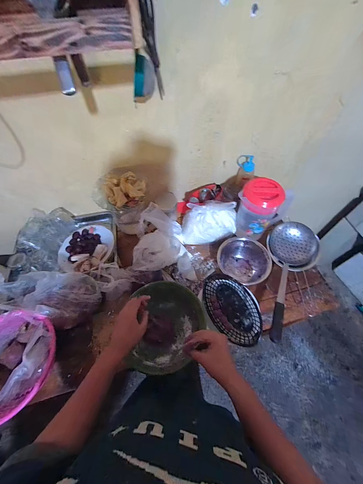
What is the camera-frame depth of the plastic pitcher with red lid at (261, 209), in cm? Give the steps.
Opposite edges: (258, 177), (258, 240)
True size across the line of sight ~ 22.4 cm
Size in pixels = 240 - 177 = 63 px
Focal length ~ 200 px
Depth = focal length * true size / size in pixels = 200 * 22.4 / 63 = 71.1 cm
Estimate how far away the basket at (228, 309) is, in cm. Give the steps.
Opposite edges: (204, 281), (260, 337)
True size across the line of sight ~ 23.8 cm
Size in pixels = sqrt((260 - 204)**2 + (337 - 281)**2) = 79 px
Depth = focal length * true size / size in pixels = 200 * 23.8 / 79 = 60.3 cm
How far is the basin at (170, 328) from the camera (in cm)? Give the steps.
Opposite edges: (164, 280), (164, 375)
True size across the line of sight ~ 27.7 cm
Size in pixels = 375 - 280 = 95 px
Depth = focal length * true size / size in pixels = 200 * 27.7 / 95 = 58.3 cm
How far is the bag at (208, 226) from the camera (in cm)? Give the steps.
Opposite edges: (182, 223), (235, 223)
True size across the line of sight ~ 19.8 cm
Size in pixels = 235 - 182 = 53 px
Depth = focal length * true size / size in pixels = 200 * 19.8 / 53 = 74.7 cm
